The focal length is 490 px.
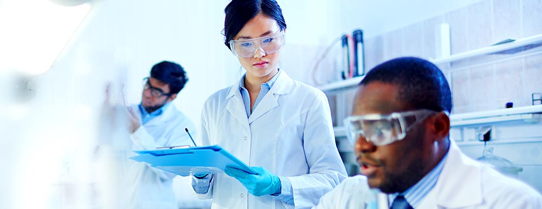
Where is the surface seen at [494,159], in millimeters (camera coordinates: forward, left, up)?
(2008, -908, -224)

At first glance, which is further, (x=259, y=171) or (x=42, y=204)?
(x=42, y=204)

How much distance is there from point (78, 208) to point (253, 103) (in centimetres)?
85

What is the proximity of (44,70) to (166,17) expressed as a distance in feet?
1.90

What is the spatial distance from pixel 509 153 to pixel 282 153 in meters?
1.12

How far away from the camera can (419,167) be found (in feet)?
3.17

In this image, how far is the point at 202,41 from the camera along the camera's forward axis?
242cm

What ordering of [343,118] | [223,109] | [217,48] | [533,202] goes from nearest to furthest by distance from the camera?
[533,202], [223,109], [217,48], [343,118]

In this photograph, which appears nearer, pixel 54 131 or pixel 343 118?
pixel 54 131

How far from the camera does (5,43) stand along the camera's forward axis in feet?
5.78

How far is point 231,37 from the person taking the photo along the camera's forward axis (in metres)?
1.49

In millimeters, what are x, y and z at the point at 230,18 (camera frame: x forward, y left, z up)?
(1498, 124, 263)

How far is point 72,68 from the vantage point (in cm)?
189

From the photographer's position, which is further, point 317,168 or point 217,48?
point 217,48

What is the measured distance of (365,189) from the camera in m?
1.09

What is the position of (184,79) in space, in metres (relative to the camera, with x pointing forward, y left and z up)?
(2.27, 0.40, 0.12)

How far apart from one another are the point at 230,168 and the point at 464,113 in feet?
4.04

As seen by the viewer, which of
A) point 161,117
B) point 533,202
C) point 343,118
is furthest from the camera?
point 343,118

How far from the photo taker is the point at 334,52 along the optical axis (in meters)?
3.24

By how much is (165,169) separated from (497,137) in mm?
1410

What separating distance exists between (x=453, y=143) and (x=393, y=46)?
1.84 meters

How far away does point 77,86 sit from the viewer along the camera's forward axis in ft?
6.29

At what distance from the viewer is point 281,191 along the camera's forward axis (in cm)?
138
